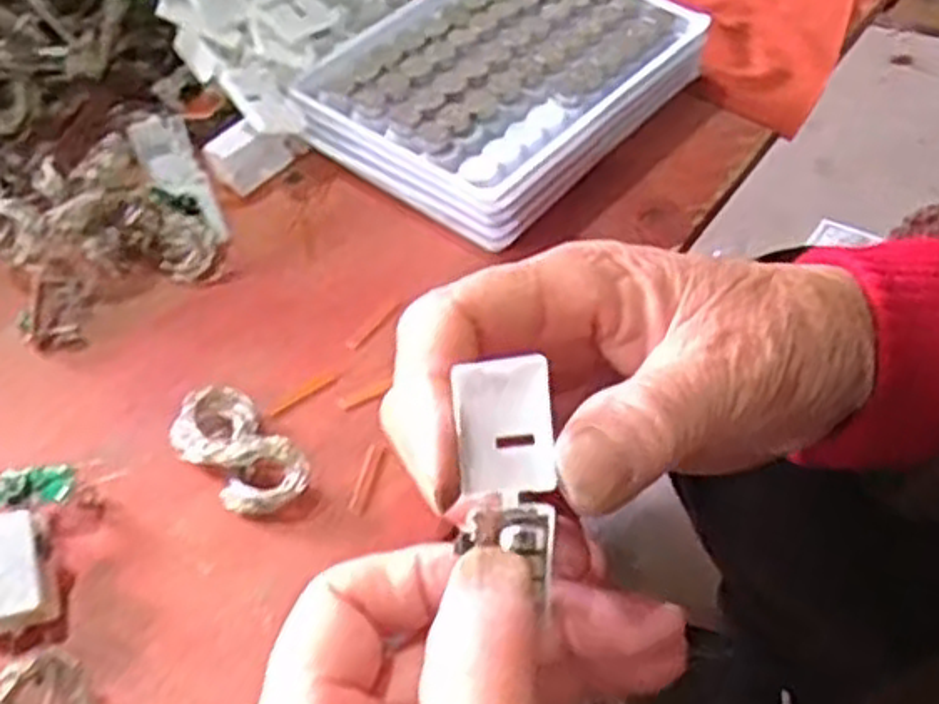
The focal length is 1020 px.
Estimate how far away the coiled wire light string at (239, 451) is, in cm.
27.9
